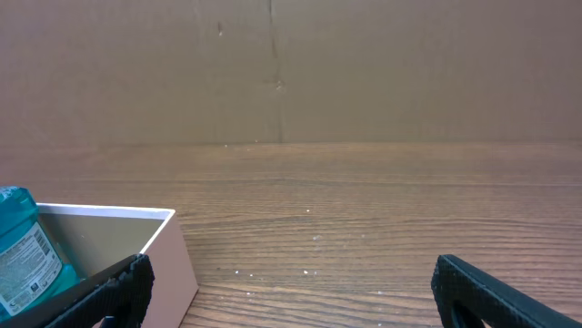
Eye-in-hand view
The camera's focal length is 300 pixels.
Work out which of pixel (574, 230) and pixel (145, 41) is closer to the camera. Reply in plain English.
Pixel (574, 230).

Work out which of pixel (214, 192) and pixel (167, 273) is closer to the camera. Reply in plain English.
Pixel (167, 273).

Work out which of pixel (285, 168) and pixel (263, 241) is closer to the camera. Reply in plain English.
Pixel (263, 241).

